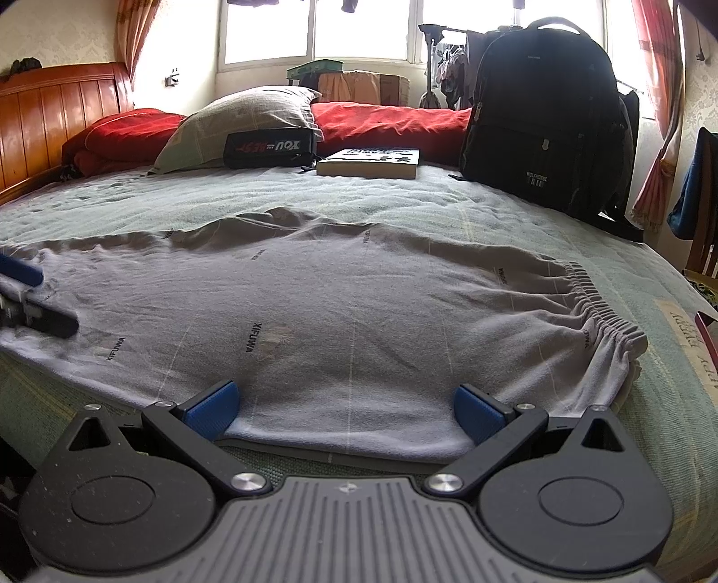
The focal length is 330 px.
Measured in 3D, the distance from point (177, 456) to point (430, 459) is 92 millimetres.
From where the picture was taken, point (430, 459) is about 118 millimetres away.
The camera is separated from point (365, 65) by 1984 millimetres.
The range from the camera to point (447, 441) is 126 millimetres.
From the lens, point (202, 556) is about 36 millimetres away.
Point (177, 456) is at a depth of 66 millimetres.
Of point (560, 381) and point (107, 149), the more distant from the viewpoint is point (107, 149).
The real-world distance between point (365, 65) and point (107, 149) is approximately 1947 millimetres.
